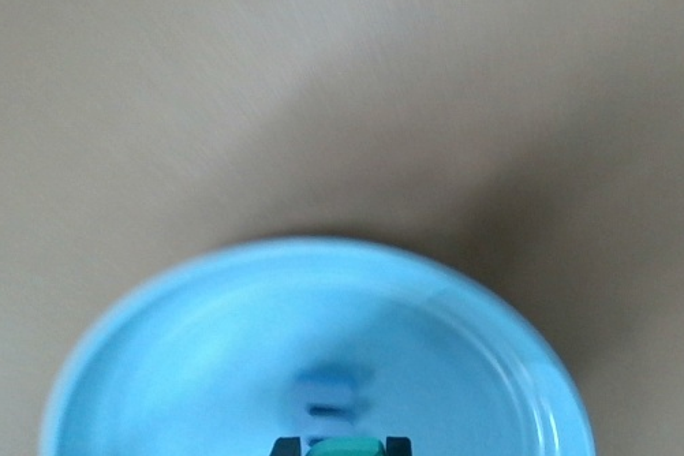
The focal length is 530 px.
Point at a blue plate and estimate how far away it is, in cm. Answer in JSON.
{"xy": [310, 337], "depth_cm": 19.1}
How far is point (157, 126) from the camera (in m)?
0.176
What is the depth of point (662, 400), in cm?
20.6
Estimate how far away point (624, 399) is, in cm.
20.6
